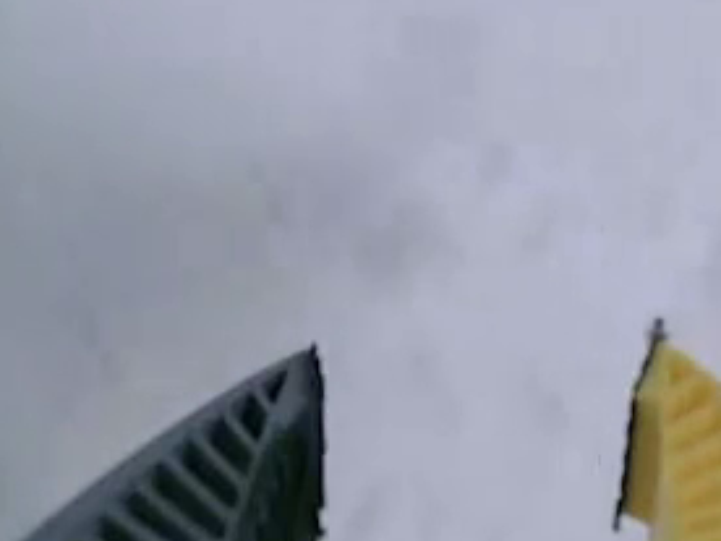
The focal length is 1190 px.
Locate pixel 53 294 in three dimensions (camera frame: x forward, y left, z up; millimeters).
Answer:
(160, 41, -3)

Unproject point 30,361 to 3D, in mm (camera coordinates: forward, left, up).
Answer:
(159, 44, -12)

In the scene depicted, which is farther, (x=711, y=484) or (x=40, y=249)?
(x=40, y=249)

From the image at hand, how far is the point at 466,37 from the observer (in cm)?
16.3

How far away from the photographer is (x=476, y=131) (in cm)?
16.2

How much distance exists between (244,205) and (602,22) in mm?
56

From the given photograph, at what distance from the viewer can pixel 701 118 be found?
0.164 metres

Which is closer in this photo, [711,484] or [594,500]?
[711,484]

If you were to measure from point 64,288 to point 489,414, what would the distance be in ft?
0.195

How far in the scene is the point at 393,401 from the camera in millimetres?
161

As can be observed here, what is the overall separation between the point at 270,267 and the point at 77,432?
0.109ft

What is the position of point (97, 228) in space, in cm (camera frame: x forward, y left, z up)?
(16.0, 3.5, 0.6)

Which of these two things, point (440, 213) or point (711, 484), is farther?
point (440, 213)

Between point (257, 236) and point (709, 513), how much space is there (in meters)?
0.075

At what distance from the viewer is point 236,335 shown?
0.160 meters

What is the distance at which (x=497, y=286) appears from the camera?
162 mm

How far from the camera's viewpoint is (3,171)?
6.30 inches

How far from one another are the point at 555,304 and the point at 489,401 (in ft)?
0.052

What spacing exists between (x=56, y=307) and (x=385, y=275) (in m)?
0.044

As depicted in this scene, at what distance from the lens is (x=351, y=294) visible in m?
0.161

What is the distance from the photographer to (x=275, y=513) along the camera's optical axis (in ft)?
0.360
